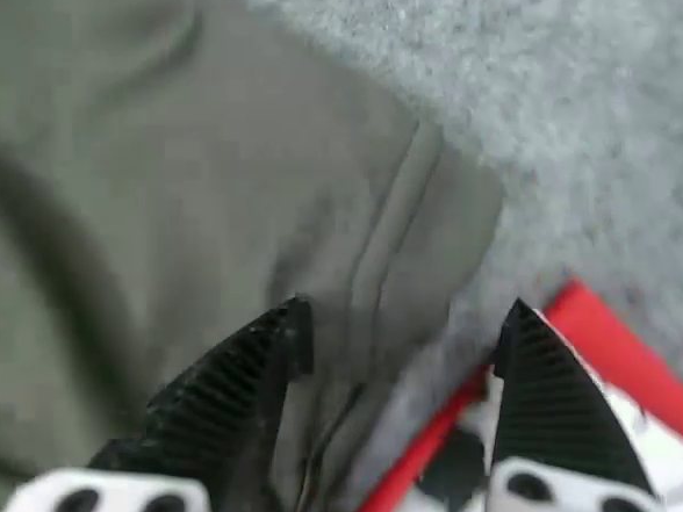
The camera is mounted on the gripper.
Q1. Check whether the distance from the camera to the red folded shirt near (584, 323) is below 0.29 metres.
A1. yes

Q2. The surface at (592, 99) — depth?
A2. 0.141 metres

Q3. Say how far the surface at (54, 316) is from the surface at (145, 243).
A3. 0.031 metres

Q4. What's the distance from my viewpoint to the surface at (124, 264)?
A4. 0.146 metres

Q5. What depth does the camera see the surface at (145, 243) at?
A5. 0.147 metres

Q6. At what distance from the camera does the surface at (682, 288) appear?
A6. 0.157 metres

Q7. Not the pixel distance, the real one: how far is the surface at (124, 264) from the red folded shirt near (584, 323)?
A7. 0.130 metres

